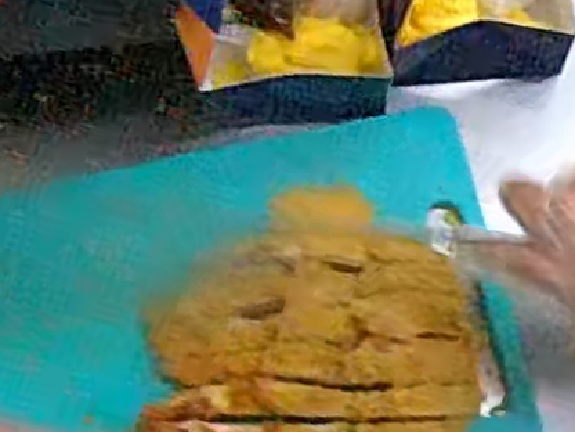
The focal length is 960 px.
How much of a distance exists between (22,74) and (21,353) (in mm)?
162

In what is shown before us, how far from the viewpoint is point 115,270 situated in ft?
1.821

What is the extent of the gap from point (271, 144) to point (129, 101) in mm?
89

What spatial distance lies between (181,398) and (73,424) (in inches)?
2.40

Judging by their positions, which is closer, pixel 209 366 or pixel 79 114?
pixel 209 366

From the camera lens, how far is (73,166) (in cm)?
57.3

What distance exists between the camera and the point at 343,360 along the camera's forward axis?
0.512 metres

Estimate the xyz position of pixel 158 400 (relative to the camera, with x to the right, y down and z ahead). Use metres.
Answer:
(-0.069, 0.098, 0.515)

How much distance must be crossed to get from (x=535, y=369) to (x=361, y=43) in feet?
0.686

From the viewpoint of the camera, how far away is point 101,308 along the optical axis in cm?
54.8

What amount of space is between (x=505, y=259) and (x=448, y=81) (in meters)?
0.172

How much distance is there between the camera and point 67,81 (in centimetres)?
57.0

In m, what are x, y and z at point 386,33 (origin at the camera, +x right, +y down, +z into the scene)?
(0.057, -0.105, 0.550)

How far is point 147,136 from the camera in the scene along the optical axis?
1.903 ft

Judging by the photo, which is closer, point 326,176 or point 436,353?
point 436,353

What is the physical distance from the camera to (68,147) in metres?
0.573

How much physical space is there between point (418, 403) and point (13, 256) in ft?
0.801

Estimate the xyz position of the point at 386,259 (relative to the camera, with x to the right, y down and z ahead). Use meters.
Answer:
(0.054, 0.024, 0.526)

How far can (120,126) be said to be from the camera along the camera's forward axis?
0.577 meters

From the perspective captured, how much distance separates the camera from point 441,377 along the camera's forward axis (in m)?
0.506
